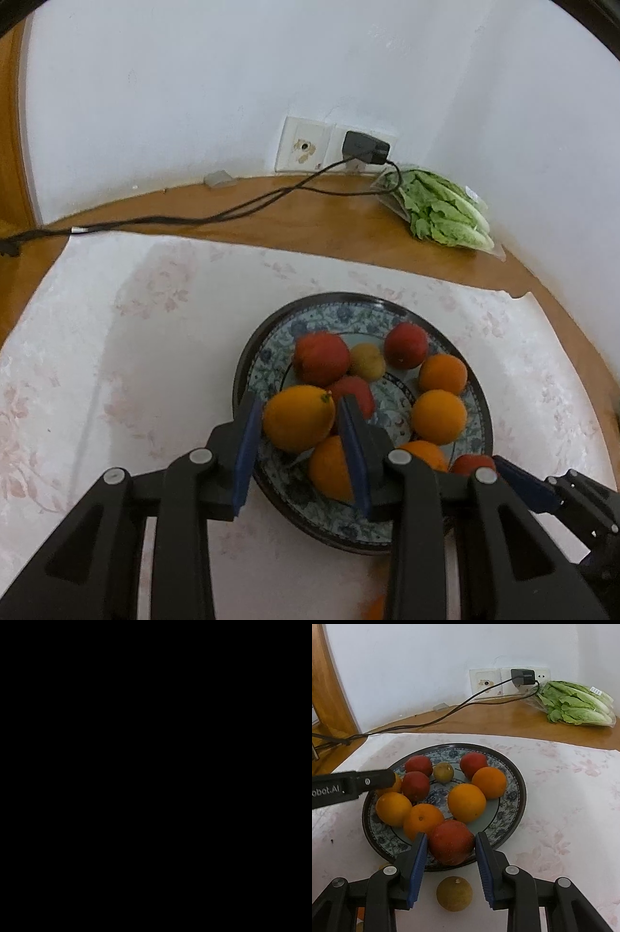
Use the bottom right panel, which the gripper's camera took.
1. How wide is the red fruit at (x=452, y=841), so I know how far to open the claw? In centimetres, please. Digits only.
2.9
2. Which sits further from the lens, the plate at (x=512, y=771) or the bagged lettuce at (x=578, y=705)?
bagged lettuce
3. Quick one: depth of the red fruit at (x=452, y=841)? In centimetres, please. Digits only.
11.0
